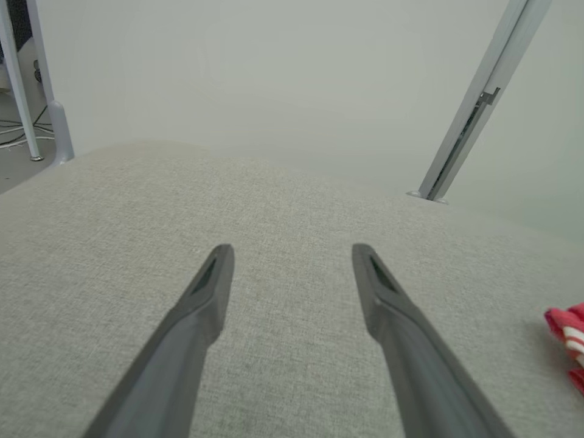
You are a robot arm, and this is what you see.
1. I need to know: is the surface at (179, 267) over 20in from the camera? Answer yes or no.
No
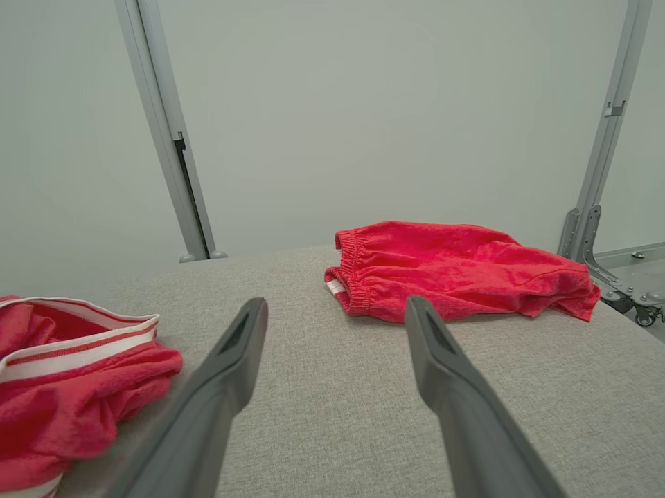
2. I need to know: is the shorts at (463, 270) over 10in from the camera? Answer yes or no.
Yes
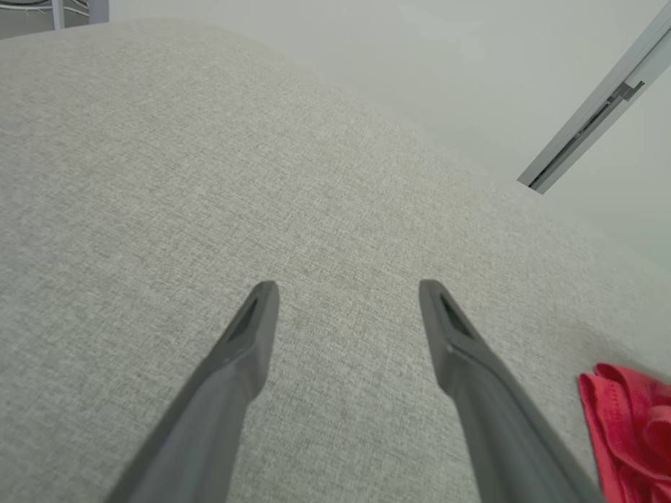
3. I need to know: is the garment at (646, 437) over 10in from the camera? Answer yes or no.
No
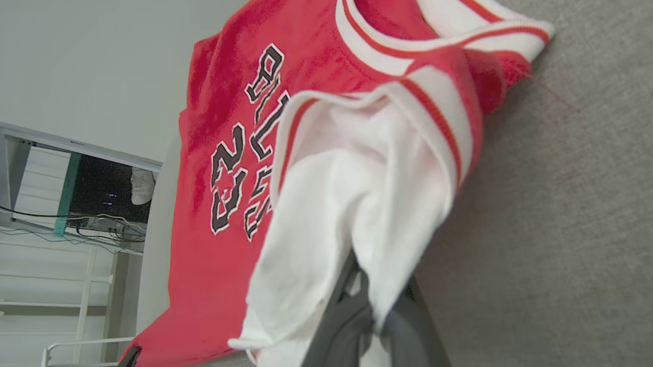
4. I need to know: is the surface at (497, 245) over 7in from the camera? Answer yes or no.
No
